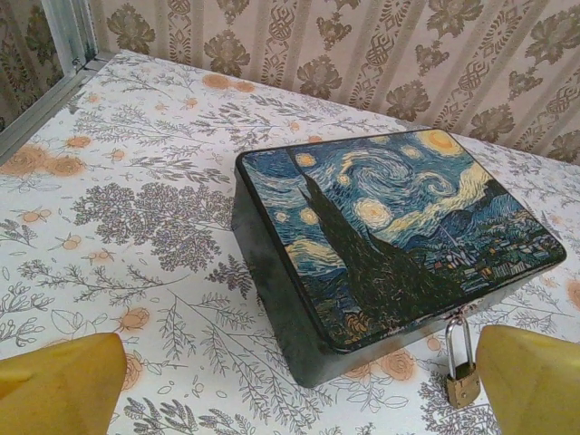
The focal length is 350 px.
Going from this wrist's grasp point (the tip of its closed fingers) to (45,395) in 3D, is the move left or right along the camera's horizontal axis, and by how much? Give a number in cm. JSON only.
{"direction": "left", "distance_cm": 4.9}

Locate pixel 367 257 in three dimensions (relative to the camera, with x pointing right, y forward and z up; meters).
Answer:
(0.053, 0.251, -0.028)

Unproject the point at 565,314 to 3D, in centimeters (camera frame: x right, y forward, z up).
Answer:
(28.7, 36.7, -10.1)

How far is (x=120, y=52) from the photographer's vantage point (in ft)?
1.684

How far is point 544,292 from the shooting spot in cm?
38.1

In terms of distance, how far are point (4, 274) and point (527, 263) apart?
0.416 m

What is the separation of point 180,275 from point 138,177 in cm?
12.7

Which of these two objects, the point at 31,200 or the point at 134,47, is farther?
the point at 134,47

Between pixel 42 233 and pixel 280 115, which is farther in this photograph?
pixel 280 115

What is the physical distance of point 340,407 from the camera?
26.4cm

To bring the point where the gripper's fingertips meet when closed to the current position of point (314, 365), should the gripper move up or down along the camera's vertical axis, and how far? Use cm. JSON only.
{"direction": "down", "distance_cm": 6.3}

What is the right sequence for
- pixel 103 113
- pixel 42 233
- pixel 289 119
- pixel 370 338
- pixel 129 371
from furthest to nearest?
pixel 289 119, pixel 103 113, pixel 42 233, pixel 129 371, pixel 370 338

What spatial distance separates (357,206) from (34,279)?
0.865ft

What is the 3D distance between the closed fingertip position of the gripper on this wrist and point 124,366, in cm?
4.9

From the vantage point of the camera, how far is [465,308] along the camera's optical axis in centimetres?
25.0

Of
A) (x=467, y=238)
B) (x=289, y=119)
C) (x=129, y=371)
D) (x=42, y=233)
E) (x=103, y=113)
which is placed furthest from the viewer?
(x=289, y=119)

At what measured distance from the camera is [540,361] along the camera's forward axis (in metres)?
0.071

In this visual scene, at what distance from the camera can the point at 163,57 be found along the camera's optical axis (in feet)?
1.763

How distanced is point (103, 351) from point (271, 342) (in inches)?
8.39

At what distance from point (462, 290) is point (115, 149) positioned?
367mm

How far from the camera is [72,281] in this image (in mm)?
283

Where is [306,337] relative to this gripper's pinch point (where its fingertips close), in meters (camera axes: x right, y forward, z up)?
(0.007, 0.134, -0.043)

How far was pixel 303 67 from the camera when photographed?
52.5 cm

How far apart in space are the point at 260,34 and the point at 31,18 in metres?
0.292

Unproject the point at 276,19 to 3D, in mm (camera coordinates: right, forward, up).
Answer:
(-22, 479, 271)

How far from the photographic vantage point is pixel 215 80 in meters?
0.514

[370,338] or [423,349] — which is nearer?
[370,338]
